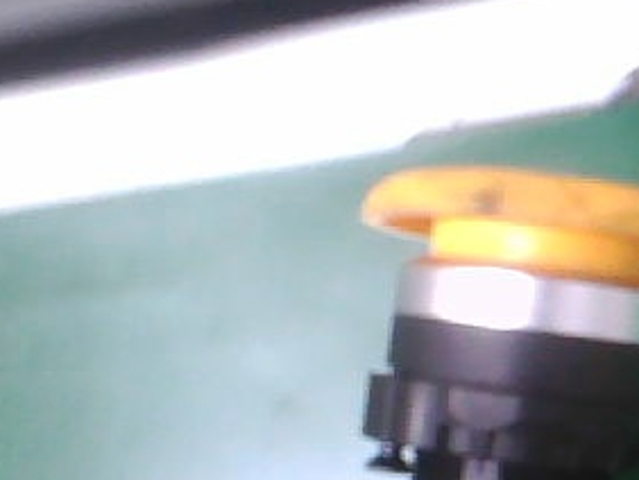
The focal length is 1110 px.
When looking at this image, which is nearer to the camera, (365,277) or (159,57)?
(365,277)

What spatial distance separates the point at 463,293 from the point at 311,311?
0.243 feet

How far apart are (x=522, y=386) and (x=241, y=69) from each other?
158 mm

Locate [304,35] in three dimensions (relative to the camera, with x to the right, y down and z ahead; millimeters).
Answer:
(-3, -43, 242)

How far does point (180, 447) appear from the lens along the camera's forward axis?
0.18 meters

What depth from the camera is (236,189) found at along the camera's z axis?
18.5cm

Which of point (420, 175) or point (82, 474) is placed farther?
point (82, 474)

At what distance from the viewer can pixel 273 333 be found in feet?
0.58

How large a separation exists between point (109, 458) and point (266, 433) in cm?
2.7

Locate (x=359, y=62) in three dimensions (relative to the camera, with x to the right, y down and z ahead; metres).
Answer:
(0.009, -0.037, 0.238)

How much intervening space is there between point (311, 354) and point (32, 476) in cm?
5.1

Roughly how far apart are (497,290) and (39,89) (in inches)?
7.00

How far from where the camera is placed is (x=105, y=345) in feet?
0.61

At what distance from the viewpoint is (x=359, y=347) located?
0.17m

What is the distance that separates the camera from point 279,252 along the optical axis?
18.1cm

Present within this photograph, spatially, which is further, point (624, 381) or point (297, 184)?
point (297, 184)

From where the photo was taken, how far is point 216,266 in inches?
7.23

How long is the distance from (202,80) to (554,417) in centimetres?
16.3

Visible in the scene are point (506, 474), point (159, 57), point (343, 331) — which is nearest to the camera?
point (506, 474)

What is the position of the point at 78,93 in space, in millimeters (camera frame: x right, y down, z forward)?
(-52, -32, 256)

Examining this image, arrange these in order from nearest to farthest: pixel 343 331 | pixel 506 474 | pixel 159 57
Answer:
1. pixel 506 474
2. pixel 343 331
3. pixel 159 57

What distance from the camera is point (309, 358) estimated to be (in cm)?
17.6

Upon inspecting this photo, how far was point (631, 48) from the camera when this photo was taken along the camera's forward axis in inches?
8.76
